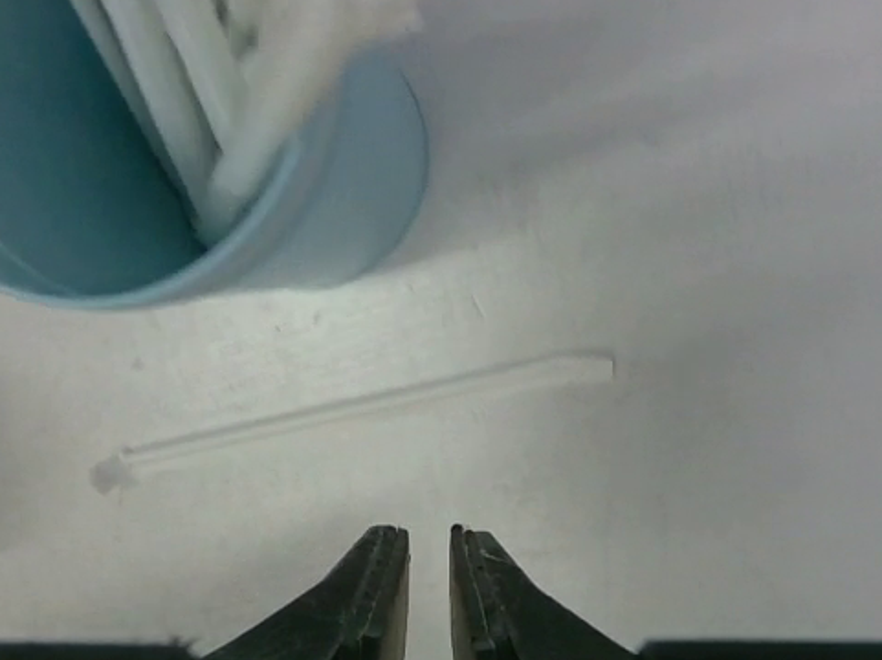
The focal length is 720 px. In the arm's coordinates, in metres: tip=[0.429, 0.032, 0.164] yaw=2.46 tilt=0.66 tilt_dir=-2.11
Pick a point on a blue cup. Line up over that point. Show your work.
Blue cup: pixel (8, 140)
Spot straight below the gripper: (464, 380)
Offset right in the picture ≈ -0.113 m
Offset up in the picture ≈ 0.081 m
Picture right, in the arm's axes = (cos(yaw), sin(yaw)) = (cos(2.46), sin(2.46)) = (-0.777, 0.630)
Picture up, in the arm's axes = (-sin(yaw), cos(yaw)) = (-0.630, -0.777)
Move = offset right × picture right + offset up × picture up = -0.113 × (-0.777, 0.630) + 0.081 × (-0.630, -0.777) = (0.037, -0.134) m
Goal = tip + move = (0.429, 0.032) + (0.037, -0.134) = (0.466, -0.102) m
Distance to move = √(0.037² + (-0.134)²) = 0.139 m
Lined up already (within 0.02 m)? 0.139 ≥ 0.02, so no
